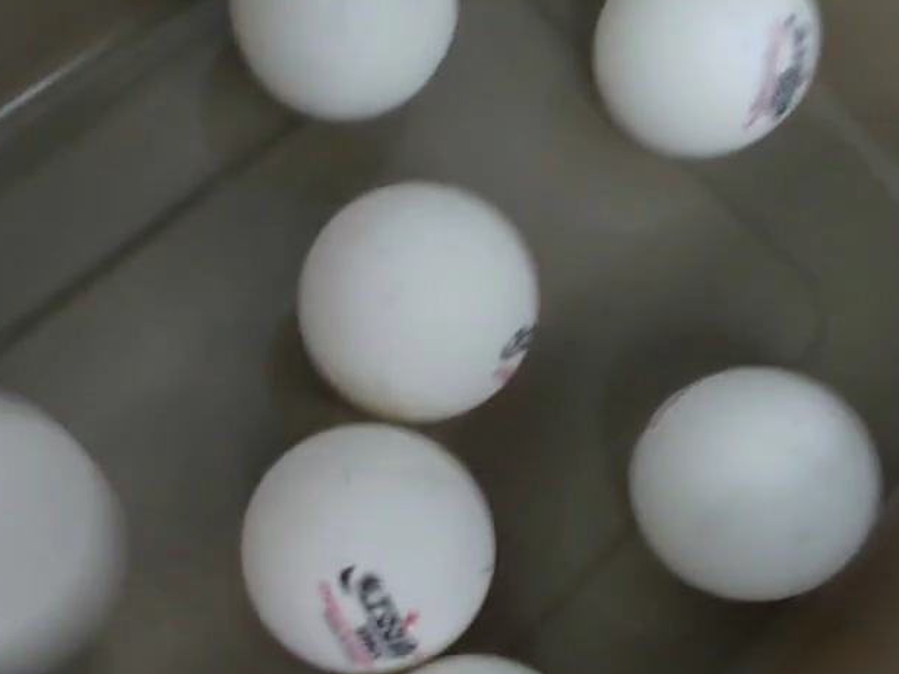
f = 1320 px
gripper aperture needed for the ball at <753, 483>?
The span of the ball at <753, 483> from edge to edge is 41 millimetres.
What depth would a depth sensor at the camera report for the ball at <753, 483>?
Along the camera's viewing axis, the ball at <753, 483> is 214 millimetres out.
